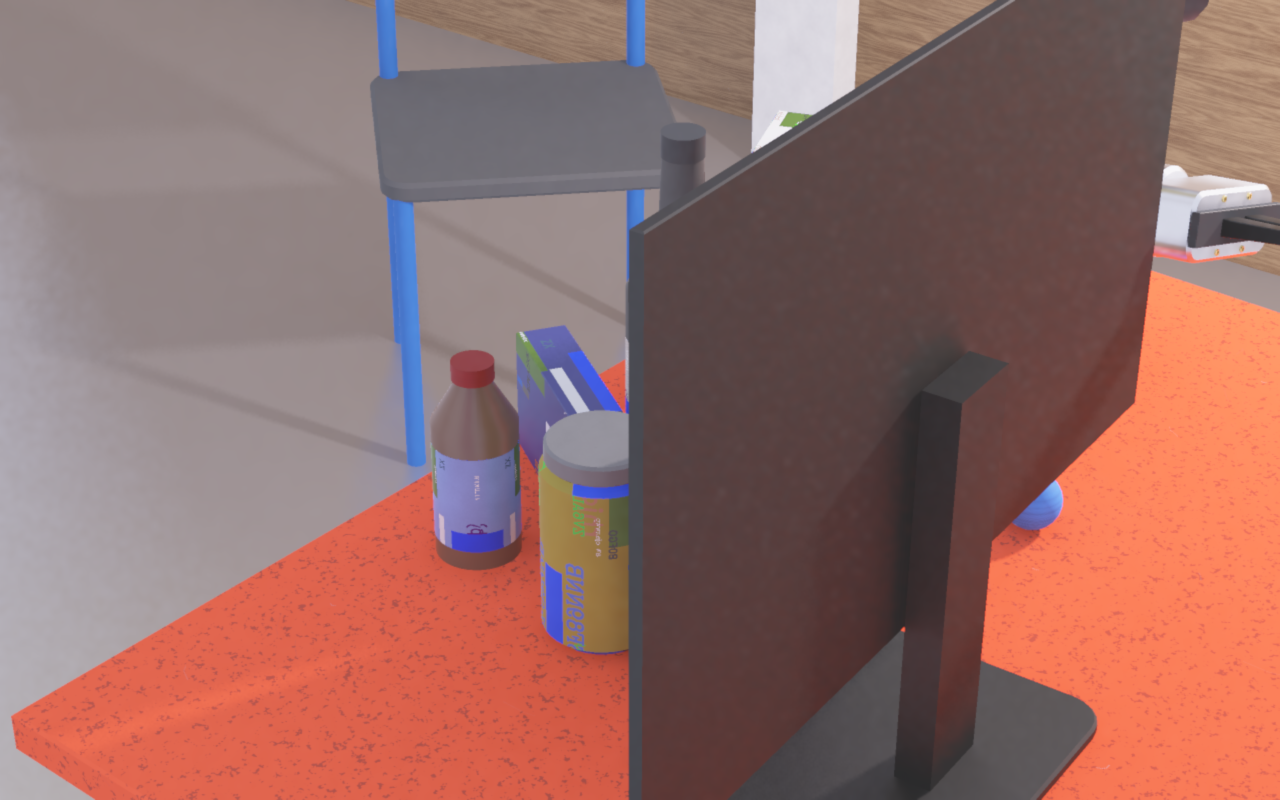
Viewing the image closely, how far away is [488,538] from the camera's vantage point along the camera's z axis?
5.334ft

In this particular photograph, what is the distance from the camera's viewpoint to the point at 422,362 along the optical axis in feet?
12.34

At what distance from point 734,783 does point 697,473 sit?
0.22 meters

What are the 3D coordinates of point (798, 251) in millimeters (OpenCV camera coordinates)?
(76, -71, 1128)

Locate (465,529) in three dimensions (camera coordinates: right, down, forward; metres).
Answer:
(-0.120, 0.089, 1.621)

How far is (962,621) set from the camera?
54.30 inches

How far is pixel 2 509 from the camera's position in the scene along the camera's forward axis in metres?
3.38

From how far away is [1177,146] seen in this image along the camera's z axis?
405.3 centimetres

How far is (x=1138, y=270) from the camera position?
5.029 ft

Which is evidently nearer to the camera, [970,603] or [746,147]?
[970,603]

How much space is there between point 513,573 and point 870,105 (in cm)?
59.0

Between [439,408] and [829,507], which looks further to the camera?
[439,408]

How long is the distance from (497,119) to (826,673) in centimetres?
224.2

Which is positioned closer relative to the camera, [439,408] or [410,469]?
[439,408]

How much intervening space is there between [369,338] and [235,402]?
279 millimetres

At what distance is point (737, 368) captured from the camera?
1.11 metres

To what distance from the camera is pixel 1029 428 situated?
1.45 m
